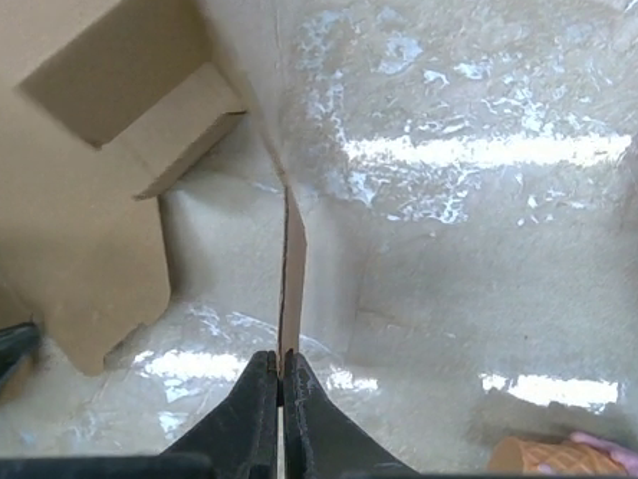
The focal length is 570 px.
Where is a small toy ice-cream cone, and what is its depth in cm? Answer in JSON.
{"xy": [519, 452], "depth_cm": 18.5}
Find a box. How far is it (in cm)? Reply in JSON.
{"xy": [13, 127], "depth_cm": 25.2}
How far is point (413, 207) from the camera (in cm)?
21.7
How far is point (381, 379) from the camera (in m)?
0.23
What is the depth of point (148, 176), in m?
0.24
